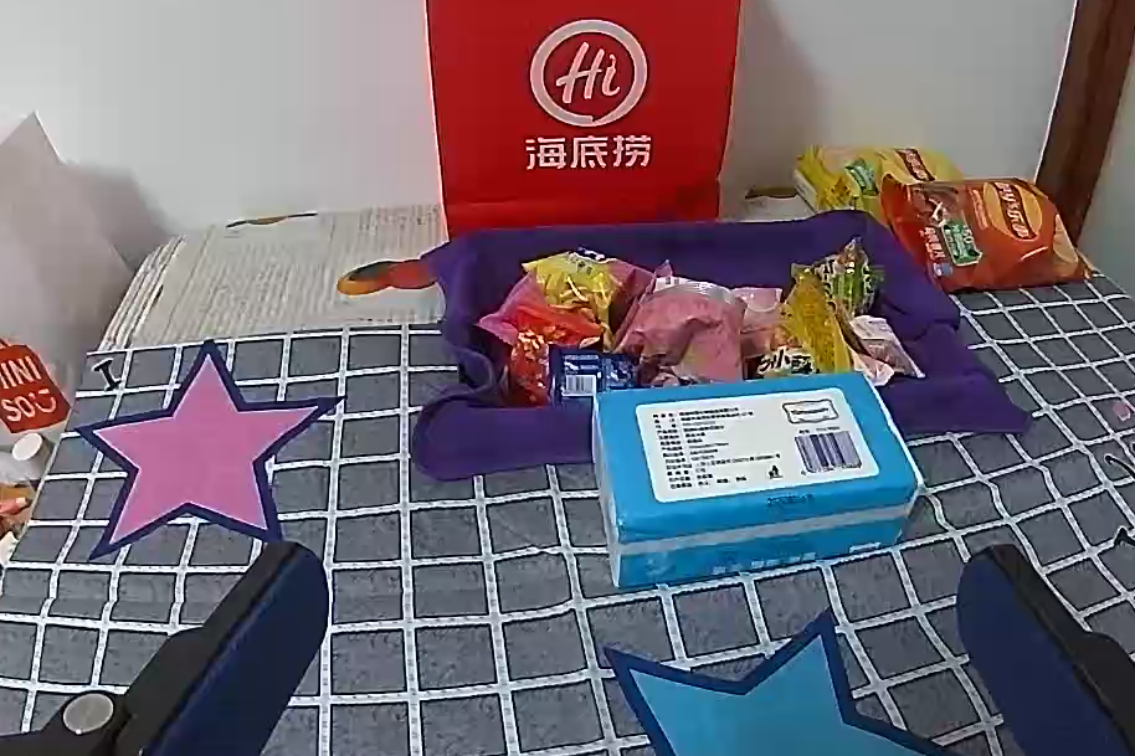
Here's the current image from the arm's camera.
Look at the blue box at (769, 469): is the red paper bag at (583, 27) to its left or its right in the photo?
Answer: left
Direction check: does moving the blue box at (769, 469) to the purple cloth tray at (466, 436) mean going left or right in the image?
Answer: left
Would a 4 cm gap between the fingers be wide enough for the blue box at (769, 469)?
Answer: no
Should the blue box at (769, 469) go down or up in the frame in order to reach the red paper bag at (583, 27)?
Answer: up
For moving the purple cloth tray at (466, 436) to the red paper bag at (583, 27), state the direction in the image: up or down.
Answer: up
